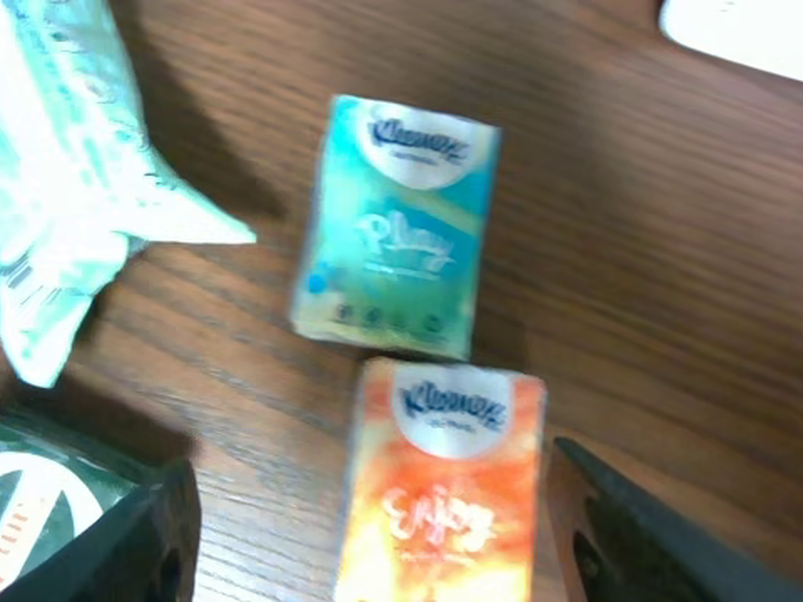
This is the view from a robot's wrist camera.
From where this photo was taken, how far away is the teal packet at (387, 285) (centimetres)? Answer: 15.3
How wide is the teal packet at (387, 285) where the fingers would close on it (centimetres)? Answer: 4.9
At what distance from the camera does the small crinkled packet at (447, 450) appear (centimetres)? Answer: 14.4
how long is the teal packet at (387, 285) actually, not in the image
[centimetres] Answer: 7.2
